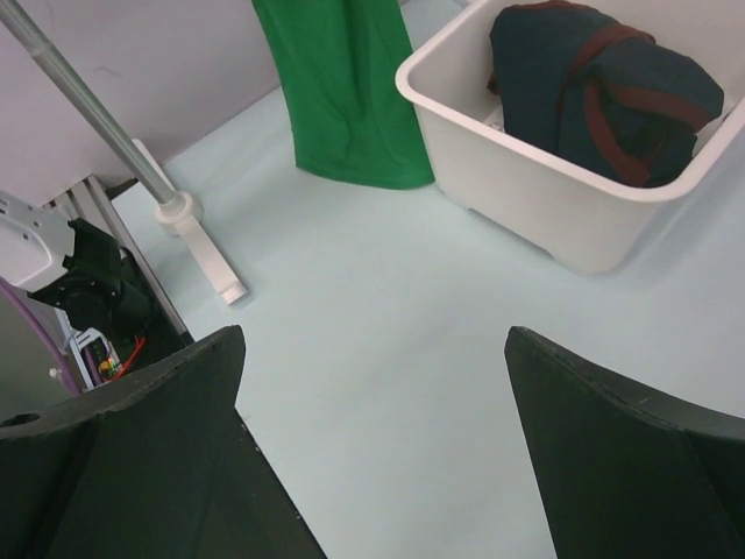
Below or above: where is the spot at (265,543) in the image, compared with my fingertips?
below

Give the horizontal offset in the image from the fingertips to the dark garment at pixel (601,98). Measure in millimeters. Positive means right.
225

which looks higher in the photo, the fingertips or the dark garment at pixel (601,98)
the dark garment at pixel (601,98)

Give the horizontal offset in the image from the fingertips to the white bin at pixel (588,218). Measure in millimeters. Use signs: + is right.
180

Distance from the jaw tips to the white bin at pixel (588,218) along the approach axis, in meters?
0.203

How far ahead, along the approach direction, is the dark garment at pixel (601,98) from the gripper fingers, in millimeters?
346

